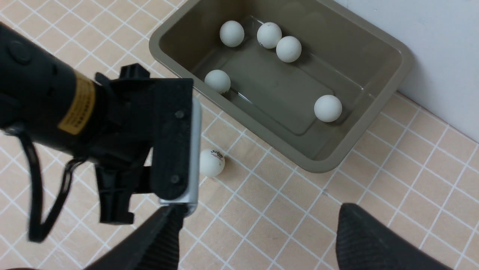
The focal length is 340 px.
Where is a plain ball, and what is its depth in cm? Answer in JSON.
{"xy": [232, 31], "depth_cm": 54.7}
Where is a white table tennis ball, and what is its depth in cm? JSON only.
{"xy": [211, 158], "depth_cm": 45.9}
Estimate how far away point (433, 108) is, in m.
0.529
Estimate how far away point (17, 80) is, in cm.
17.9
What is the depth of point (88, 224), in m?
0.465
